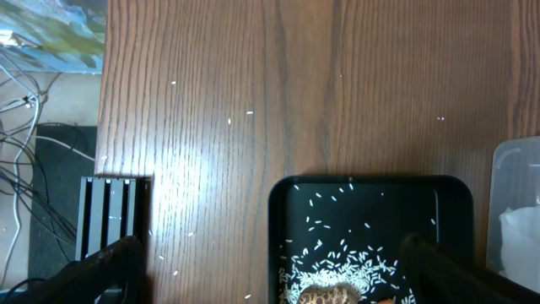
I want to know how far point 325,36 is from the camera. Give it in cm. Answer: I'd say 29.9 cm.
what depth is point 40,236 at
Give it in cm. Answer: Close to 112.4 cm.
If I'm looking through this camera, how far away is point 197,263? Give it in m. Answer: I'd estimate 0.294 m.
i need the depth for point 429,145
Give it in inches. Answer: The camera is 11.4 in from point 429,145.
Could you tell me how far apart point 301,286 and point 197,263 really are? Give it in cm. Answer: It comes to 11.4 cm.
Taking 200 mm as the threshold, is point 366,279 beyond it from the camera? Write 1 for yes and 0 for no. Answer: 1
